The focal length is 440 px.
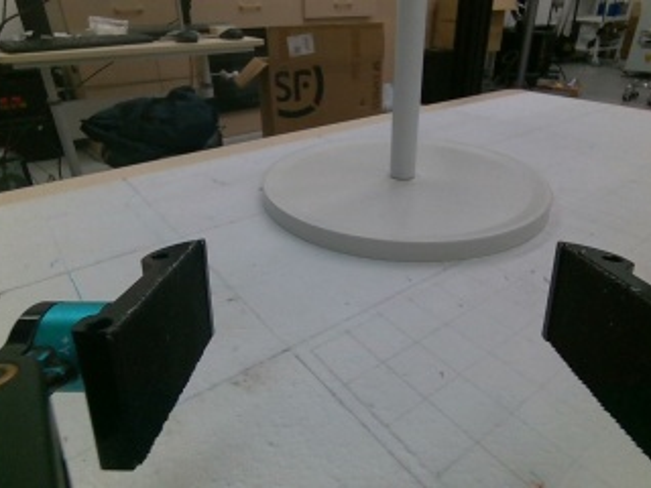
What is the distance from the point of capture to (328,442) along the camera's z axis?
148 mm

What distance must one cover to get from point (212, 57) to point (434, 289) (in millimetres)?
2122

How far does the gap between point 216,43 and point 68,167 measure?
946mm

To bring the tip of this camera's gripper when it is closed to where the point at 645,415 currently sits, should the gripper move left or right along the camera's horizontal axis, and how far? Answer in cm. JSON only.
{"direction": "right", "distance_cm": 4.1}

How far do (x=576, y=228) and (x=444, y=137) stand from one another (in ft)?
0.720

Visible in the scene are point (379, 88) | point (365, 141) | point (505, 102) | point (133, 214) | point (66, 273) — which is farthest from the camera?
point (379, 88)

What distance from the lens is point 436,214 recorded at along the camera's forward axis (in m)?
0.276

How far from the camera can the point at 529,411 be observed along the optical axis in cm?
15.6

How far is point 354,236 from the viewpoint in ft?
0.826

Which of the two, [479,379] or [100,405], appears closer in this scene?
[100,405]

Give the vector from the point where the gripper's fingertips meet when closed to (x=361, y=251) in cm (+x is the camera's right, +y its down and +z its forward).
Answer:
(0.8, -0.2, 14.0)

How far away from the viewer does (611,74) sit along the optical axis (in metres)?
3.463

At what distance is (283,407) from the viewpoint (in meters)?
0.161

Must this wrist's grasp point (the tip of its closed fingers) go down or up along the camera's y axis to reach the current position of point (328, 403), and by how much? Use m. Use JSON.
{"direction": "down", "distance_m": 0.052}

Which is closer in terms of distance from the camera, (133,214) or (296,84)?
(133,214)

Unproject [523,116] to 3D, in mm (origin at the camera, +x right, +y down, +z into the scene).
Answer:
(249, -159, 545)

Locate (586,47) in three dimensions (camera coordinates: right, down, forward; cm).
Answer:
(215.4, -161.8, 355.3)

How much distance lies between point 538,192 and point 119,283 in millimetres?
274

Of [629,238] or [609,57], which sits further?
[609,57]

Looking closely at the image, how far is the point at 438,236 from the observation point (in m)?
0.248

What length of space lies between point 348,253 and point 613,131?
40.5 centimetres

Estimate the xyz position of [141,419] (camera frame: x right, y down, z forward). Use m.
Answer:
(-0.031, 0.030, 0.075)

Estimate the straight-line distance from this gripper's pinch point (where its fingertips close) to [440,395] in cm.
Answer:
7.9

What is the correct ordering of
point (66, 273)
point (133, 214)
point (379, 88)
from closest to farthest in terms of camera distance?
point (66, 273)
point (133, 214)
point (379, 88)

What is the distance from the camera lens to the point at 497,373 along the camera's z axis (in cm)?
17.3

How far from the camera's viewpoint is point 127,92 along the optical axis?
6.885 ft

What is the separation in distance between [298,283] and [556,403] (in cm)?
12.8
